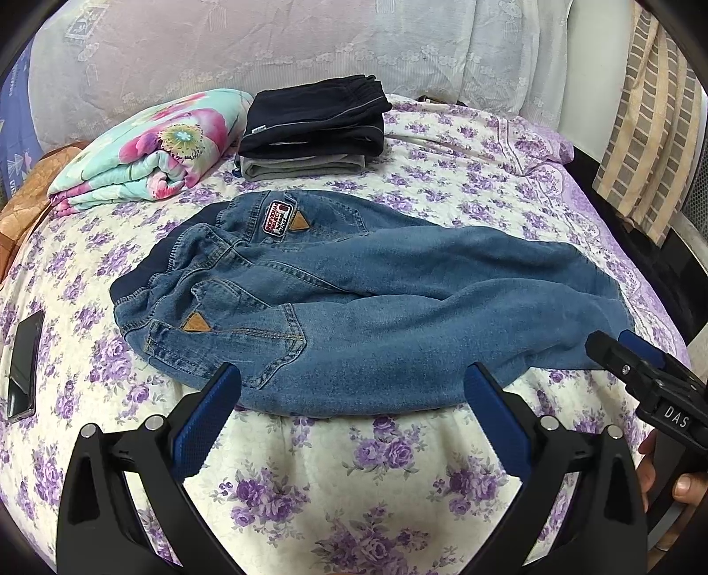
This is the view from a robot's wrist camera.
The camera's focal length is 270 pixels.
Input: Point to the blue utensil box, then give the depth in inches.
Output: This image doesn't seem to have a blue utensil box in it.
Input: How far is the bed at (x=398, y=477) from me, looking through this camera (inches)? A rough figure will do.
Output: roughly 6 inches
